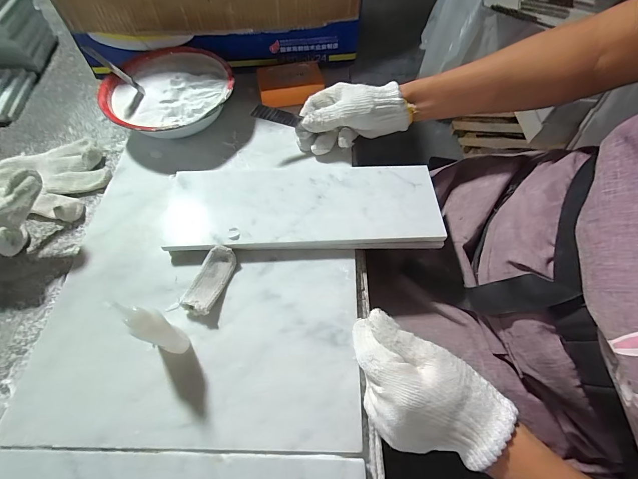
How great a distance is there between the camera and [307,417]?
27.0cm

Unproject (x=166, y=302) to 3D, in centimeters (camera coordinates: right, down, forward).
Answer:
(-15.6, 6.5, 32.1)

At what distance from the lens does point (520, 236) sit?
1.035ft

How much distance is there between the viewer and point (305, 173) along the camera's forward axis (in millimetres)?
387

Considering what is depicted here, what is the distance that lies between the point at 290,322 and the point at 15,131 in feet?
1.600

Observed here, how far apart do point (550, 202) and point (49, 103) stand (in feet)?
2.219

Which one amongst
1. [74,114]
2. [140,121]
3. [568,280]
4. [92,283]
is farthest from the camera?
[74,114]

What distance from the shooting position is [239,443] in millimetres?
261

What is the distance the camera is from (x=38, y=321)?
1.038 ft

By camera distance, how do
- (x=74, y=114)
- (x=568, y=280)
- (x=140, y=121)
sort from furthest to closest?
1. (x=74, y=114)
2. (x=140, y=121)
3. (x=568, y=280)

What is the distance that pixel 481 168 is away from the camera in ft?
1.385

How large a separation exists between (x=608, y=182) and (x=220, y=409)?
0.341m

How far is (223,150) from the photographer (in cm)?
42.6

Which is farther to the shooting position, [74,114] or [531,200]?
[74,114]

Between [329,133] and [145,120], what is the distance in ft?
0.750

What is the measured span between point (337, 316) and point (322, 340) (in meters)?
0.028

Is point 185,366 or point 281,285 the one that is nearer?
point 185,366

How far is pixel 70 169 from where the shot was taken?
0.399m

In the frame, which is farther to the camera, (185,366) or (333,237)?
(333,237)

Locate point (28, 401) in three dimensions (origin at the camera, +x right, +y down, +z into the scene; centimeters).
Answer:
(-25.4, 14.1, 27.5)

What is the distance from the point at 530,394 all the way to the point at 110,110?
1.928 feet

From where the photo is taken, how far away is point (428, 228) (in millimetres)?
343

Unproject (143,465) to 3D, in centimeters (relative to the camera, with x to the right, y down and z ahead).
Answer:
(-14.1, 18.2, 25.3)
